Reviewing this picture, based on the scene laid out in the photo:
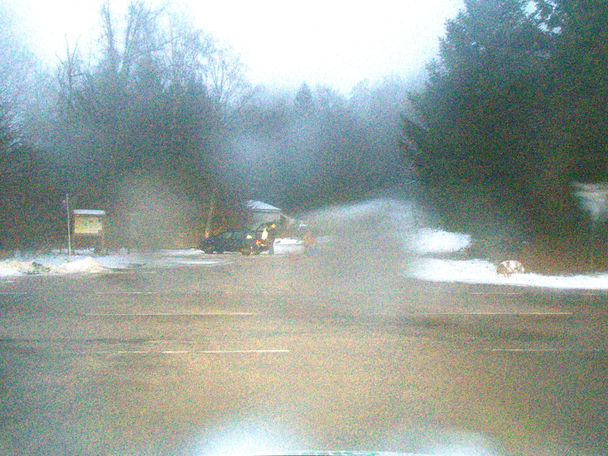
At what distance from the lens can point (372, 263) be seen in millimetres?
29753

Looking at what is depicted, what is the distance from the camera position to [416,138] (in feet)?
125

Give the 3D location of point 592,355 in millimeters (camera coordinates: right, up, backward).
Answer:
(3589, -1510, -7661)

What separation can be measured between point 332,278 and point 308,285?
3.33 m

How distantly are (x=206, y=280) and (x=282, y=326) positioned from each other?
8.93 metres

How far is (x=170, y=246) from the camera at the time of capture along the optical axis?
43813 mm

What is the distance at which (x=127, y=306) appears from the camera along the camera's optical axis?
1167cm

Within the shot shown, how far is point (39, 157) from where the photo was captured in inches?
991

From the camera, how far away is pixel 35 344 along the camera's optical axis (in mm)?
8167

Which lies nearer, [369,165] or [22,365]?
[22,365]

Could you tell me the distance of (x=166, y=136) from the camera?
37.2 meters

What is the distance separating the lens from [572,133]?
102 ft

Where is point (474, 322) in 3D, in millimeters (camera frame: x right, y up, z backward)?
(2832, -1492, -10253)

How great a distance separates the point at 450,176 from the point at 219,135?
51.5 ft

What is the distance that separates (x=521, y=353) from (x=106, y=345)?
5.32 meters

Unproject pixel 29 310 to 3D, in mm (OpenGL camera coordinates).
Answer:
(-4886, -1401, -10887)

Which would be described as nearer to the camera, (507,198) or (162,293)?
(162,293)

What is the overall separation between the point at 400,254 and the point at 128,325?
30194 millimetres

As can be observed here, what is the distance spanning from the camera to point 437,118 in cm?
3766

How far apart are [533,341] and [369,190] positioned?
196ft

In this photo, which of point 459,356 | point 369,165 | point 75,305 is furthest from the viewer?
point 369,165

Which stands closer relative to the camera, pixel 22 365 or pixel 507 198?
pixel 22 365

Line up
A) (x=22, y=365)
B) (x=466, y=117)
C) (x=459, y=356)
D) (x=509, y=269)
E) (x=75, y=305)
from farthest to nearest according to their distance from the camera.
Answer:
1. (x=466, y=117)
2. (x=509, y=269)
3. (x=75, y=305)
4. (x=459, y=356)
5. (x=22, y=365)
